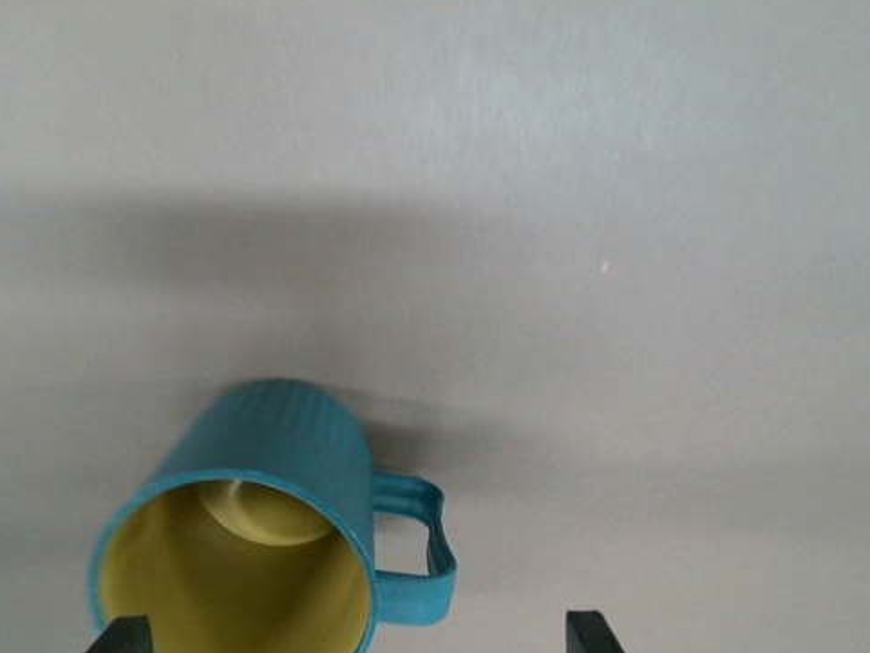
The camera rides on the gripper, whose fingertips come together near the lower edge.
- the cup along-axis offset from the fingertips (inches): 4.6
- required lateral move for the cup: left
